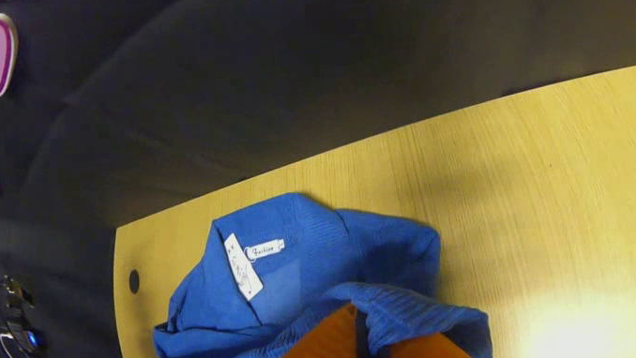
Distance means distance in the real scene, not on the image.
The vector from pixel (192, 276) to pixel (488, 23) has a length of 18.5 in.
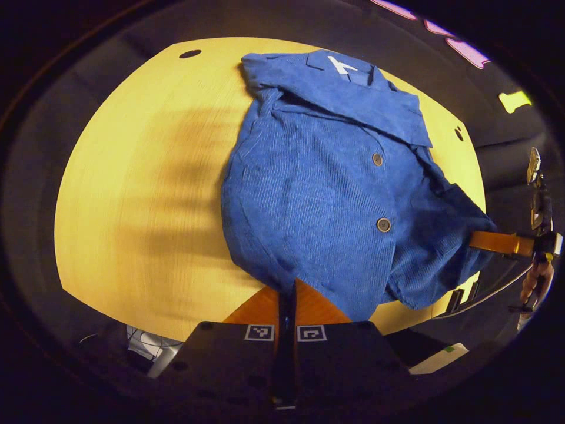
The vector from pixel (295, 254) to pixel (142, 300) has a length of 8.8 in.
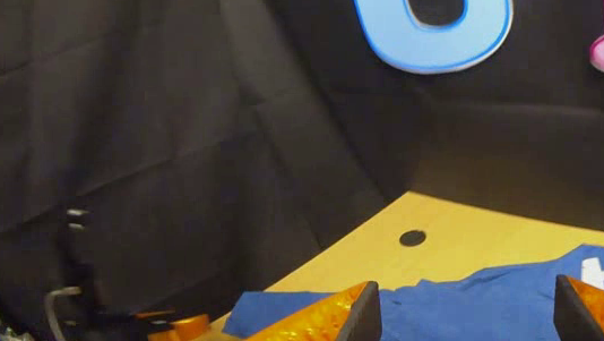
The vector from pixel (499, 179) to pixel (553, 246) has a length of 6.9 in.
